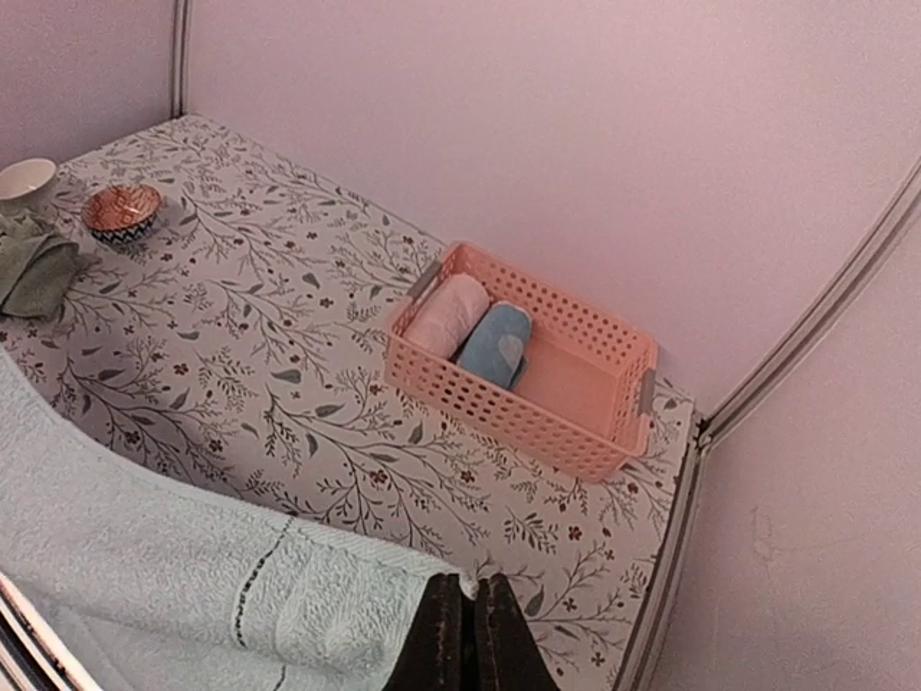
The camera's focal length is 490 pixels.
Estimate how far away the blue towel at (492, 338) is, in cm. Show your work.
Physical size ≈ 6.3 cm
Edges: (474, 329), (522, 354)
Size in the image = sqrt((522 - 474)^2 + (354 - 329)^2) = 54 px
Distance = focal length * physical size / size in the image = 490 * 6.3 / 54 = 57.2 cm
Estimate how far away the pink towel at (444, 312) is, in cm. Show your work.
Physical size ≈ 6.2 cm
Edges: (428, 300), (471, 331)
Size in the image = sqrt((471 - 428)^2 + (331 - 300)^2) = 53 px
Distance = focal length * physical size / size in the image = 490 * 6.2 / 53 = 57.3 cm
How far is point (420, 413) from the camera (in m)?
0.524
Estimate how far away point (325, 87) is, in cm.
69.3
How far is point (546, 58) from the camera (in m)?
0.524
